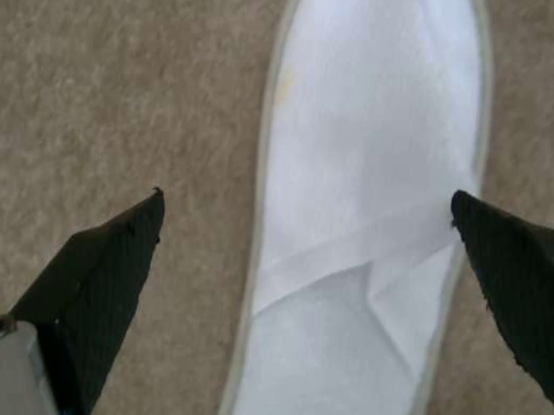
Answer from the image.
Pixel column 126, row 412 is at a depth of 18.3 centimetres.
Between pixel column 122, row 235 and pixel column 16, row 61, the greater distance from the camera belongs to pixel column 16, row 61.
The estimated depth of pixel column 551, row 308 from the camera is 8.0 centimetres.
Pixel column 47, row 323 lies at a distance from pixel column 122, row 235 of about 2.8 centimetres.
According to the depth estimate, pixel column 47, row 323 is 6.7 centimetres from the camera.
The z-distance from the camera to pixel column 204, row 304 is 18.4 centimetres.
